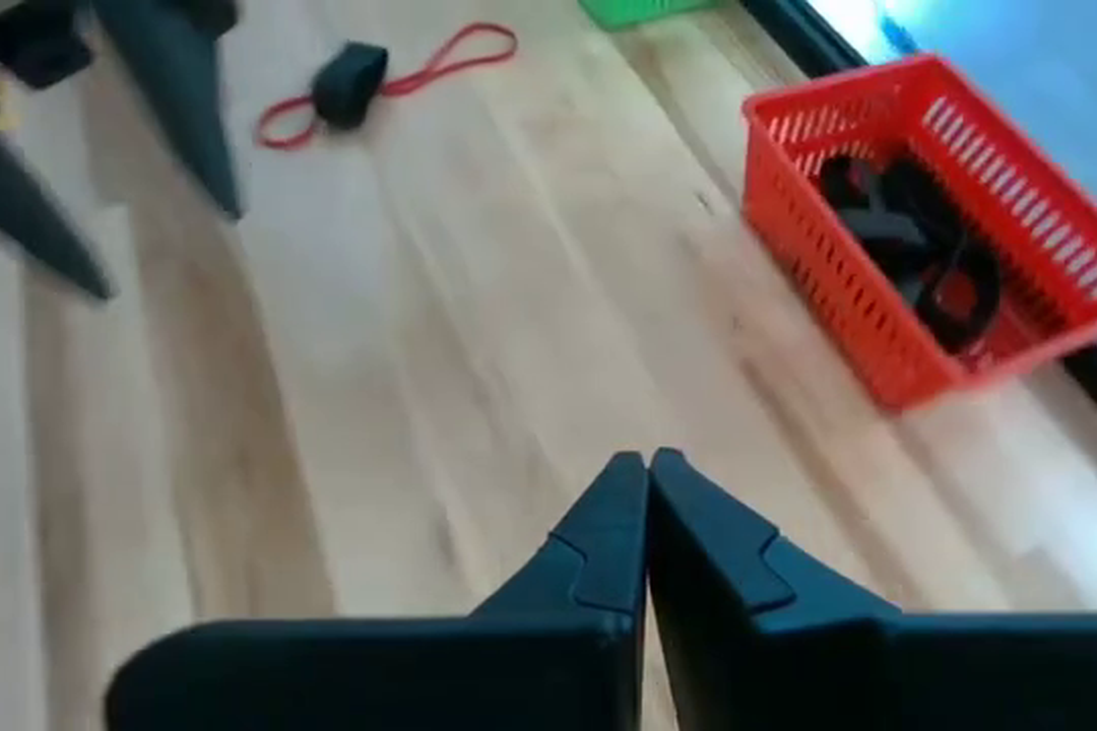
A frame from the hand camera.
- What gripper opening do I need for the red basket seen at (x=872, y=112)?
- 11.8cm
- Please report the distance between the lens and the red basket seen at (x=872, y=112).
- 31.8cm
